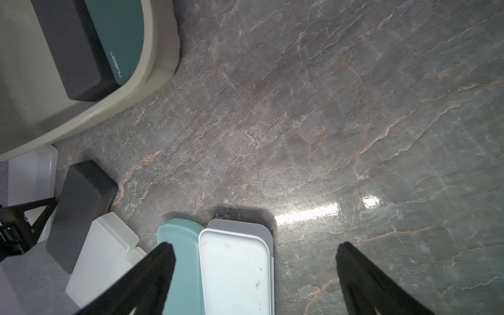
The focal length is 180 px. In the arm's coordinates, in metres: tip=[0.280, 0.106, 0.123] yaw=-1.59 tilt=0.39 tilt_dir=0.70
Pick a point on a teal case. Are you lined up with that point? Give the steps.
Teal case: pixel (116, 15)
Where the gripper would land: (279, 183)
Gap right in the picture: about -0.172 m
Gap up in the picture: about 0.166 m
Picture right, in the arm's axes = (cos(yaw), sin(yaw)) = (cos(-1.59), sin(-1.59)) = (-0.019, -1.000)
Picture up, in the arm's axes = (-sin(yaw), cos(yaw)) = (1.000, -0.019)
Move = gap right * picture right + gap up * picture up = -0.172 * (-0.019, -1.000) + 0.166 * (1.000, -0.019) = (0.169, 0.169) m
New position = tip + move = (0.280, 0.106) + (0.169, 0.169) = (0.449, 0.275) m
Distance to move = sqrt(0.169^2 + 0.169^2) = 0.239 m
Lined up (within 0.02 m)? 0.239 >= 0.02, so no
